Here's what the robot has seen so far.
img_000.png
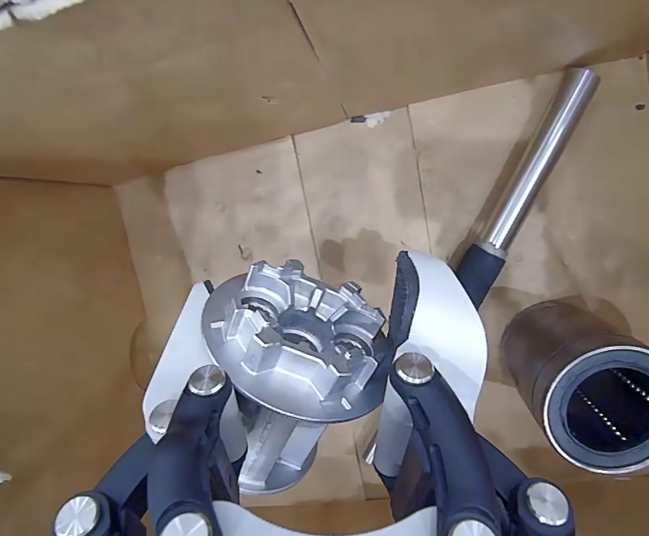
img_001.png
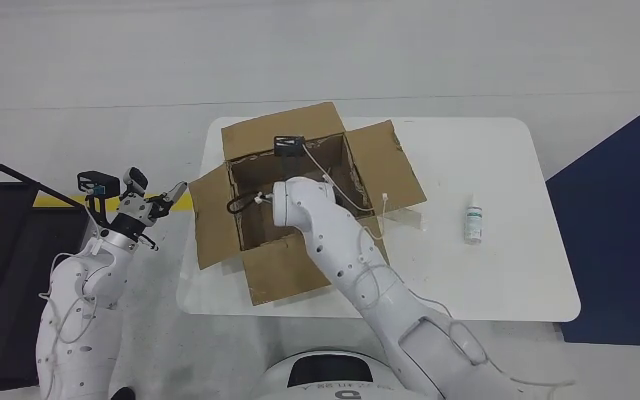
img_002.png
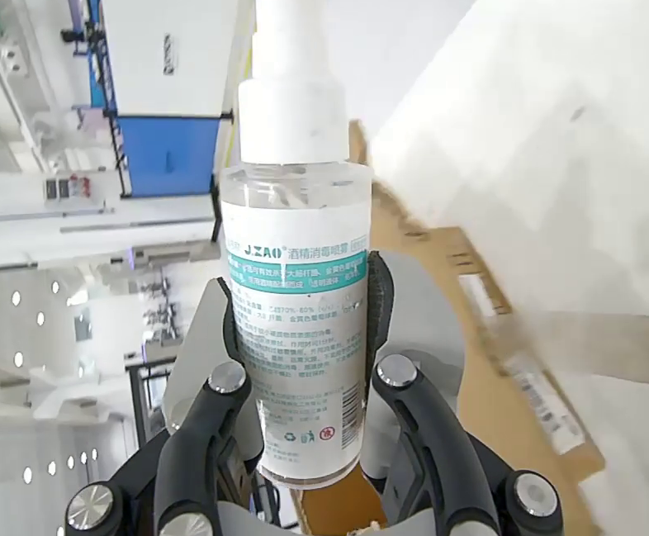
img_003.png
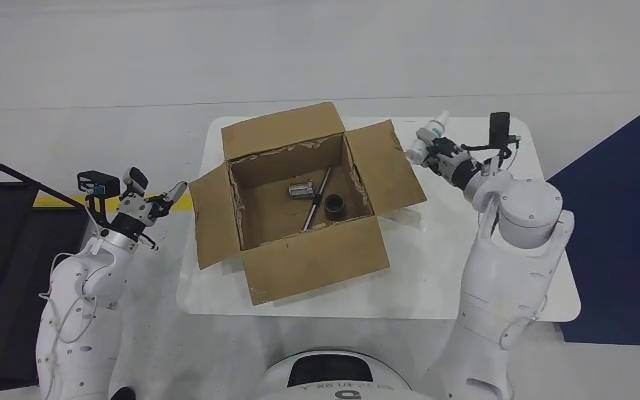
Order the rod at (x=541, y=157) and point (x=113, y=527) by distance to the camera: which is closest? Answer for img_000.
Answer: Point (x=113, y=527).
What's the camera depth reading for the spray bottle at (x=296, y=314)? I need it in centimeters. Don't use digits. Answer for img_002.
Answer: Ten centimetres.
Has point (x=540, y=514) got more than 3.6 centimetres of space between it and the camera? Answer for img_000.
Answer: Yes.
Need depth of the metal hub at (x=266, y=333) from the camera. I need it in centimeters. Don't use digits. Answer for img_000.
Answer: Ten centimetres.
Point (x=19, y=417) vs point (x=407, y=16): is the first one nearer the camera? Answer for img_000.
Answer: No.
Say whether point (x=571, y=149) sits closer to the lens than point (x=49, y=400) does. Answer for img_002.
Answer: Yes.
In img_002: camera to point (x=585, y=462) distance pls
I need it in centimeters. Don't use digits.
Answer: Twenty-six centimetres.
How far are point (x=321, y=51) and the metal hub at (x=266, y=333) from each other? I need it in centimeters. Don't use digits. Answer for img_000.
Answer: Nine centimetres.
